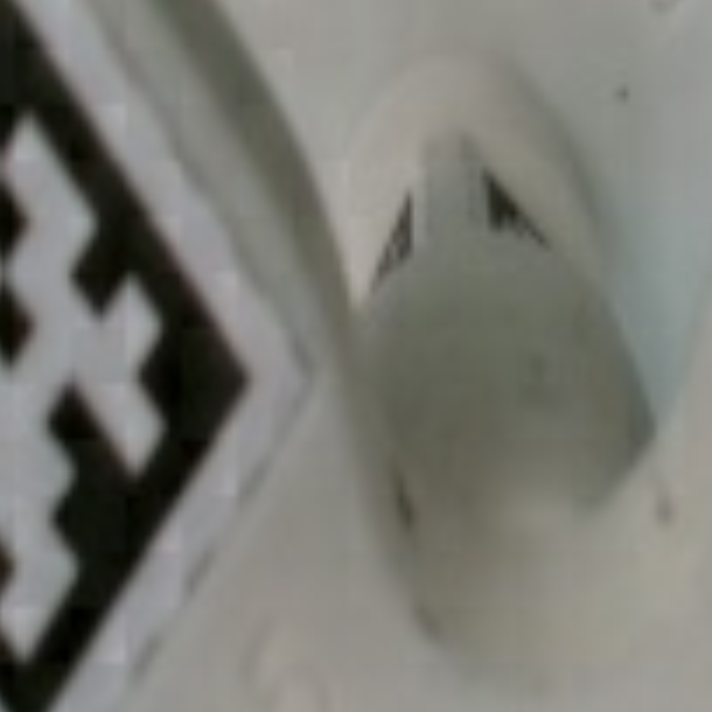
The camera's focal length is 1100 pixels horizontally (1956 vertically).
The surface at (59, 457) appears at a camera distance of 0.068 metres.
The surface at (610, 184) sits 0.175 metres from the camera.
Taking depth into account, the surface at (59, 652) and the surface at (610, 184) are 0.123 metres apart.
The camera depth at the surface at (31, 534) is 0.069 metres.
